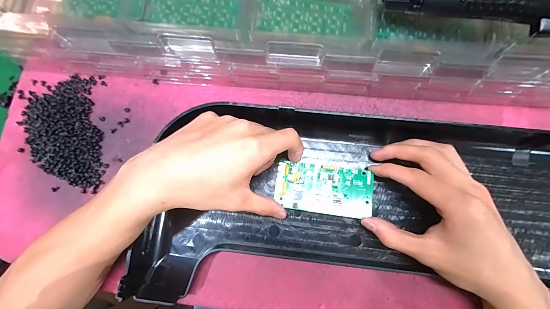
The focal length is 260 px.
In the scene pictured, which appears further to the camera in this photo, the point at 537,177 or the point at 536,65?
the point at 537,177

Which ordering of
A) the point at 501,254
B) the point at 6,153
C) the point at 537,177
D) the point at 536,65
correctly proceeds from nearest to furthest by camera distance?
1. the point at 501,254
2. the point at 536,65
3. the point at 537,177
4. the point at 6,153

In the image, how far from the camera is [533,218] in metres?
0.251

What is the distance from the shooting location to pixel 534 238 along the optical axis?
0.247 meters

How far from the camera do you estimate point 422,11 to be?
0.736ft

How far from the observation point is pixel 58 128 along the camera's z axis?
279 mm

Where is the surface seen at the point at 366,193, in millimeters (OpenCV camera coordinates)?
(90, 38, 252)

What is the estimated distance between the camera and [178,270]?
0.266 meters

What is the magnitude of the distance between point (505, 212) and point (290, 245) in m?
0.216

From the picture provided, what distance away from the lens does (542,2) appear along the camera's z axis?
0.641ft

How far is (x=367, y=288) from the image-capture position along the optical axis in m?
0.254

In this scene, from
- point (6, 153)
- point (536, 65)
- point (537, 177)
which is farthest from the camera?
point (6, 153)

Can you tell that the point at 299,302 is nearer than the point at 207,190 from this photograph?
No

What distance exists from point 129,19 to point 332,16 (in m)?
0.206

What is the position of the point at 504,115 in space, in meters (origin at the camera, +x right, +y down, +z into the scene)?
(0.248, -0.042, 0.277)

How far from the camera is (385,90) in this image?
28.2 cm

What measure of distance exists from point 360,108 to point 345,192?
0.098m

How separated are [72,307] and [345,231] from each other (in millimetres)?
264

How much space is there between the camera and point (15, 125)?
0.954 feet

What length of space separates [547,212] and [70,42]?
1.624 feet

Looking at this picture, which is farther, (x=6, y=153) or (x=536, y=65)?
(x=6, y=153)

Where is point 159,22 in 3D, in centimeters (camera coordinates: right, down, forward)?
(-11.8, -13.5, 26.3)

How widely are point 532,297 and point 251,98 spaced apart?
294mm
